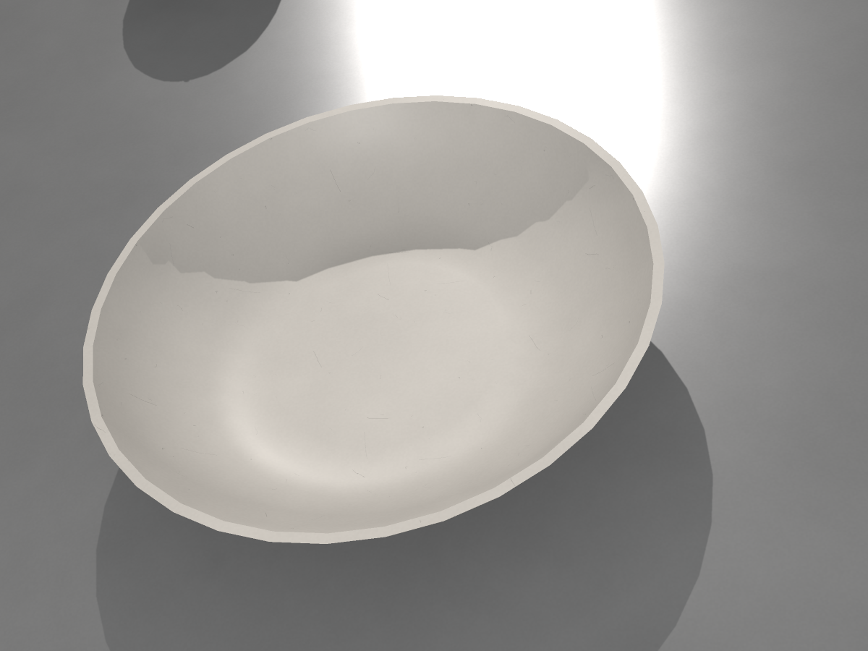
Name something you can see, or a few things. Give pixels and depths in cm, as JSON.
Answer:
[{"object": "bowl", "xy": [373, 319], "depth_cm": 39.8}]

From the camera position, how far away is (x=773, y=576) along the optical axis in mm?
319

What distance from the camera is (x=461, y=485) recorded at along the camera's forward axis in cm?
33.9

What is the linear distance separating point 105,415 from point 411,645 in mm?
107

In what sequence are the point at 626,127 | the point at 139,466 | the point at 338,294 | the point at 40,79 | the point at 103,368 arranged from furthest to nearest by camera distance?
the point at 40,79 > the point at 626,127 > the point at 338,294 > the point at 103,368 > the point at 139,466

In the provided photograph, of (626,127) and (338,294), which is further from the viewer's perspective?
(626,127)

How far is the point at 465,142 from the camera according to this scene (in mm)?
416

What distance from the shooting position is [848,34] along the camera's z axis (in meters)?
0.447

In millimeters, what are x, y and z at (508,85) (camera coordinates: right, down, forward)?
(27, -87, 466)

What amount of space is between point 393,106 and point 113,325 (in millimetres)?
115

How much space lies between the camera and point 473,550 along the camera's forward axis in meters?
0.341

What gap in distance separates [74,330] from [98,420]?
8.1 cm

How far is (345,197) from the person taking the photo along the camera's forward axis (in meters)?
0.425

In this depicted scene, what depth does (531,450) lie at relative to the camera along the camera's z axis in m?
0.338

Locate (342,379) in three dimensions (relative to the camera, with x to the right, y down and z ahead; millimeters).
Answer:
(-27, 16, 384)

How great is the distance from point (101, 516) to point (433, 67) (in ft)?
0.689

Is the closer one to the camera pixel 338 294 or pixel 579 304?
pixel 579 304

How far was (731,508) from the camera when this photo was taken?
0.334 meters
